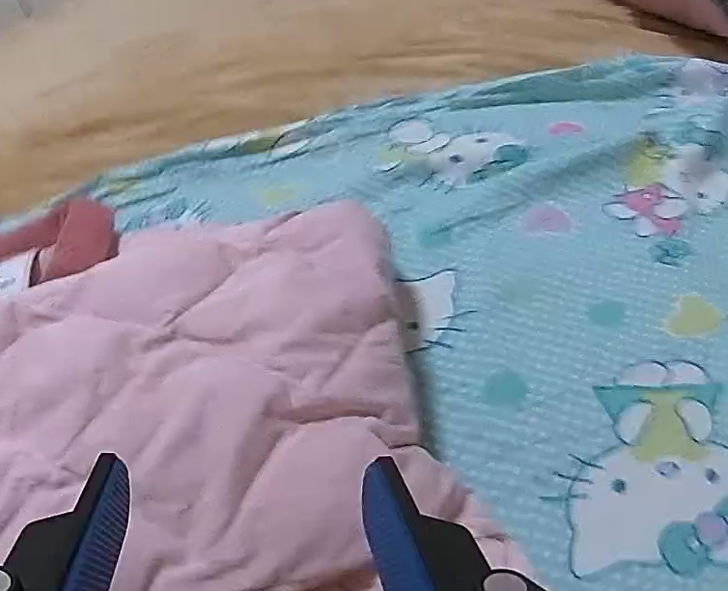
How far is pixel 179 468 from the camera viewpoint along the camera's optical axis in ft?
0.684

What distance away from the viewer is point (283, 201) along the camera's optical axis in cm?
41.9

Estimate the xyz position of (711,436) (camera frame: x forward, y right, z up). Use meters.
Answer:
(0.241, 0.168, -0.062)

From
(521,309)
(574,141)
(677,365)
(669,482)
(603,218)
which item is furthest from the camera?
(574,141)

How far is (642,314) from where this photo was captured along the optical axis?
29.9 cm

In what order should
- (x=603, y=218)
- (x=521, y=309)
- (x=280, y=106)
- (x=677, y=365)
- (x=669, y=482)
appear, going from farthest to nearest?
(x=280, y=106) → (x=603, y=218) → (x=521, y=309) → (x=677, y=365) → (x=669, y=482)

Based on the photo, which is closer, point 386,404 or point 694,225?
point 386,404

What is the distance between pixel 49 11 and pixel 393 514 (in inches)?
66.97

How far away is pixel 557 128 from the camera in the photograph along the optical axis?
41.7 centimetres

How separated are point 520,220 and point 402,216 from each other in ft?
0.254

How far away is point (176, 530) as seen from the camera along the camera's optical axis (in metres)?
0.196

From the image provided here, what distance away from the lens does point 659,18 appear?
579 mm

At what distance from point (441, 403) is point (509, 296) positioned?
78mm

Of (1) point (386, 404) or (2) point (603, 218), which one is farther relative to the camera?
(2) point (603, 218)

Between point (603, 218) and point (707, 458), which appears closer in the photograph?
point (707, 458)

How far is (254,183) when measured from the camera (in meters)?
0.442

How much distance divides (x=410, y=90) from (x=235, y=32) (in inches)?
14.61

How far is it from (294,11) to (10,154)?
43.6 centimetres

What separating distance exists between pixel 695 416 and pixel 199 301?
245mm

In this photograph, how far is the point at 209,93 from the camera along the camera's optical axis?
591 millimetres

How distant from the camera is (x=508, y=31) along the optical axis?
1.927 feet

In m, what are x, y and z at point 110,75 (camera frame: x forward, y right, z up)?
(0.726, -0.338, 0.311)

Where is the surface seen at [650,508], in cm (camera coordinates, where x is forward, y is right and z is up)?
(22.3, 12.8, -8.7)
